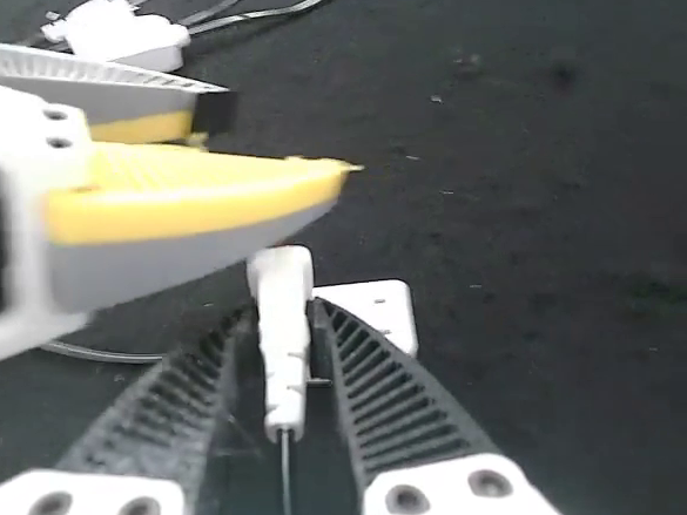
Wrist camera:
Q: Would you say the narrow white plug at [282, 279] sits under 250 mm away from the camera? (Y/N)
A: Y
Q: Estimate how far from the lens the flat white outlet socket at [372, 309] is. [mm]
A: around 185 mm
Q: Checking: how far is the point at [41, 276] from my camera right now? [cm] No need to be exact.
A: around 9 cm
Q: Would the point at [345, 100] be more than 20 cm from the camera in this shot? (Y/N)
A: Y
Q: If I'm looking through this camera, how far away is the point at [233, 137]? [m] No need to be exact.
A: around 0.26 m
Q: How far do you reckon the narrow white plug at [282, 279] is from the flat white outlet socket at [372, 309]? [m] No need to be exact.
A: around 0.06 m
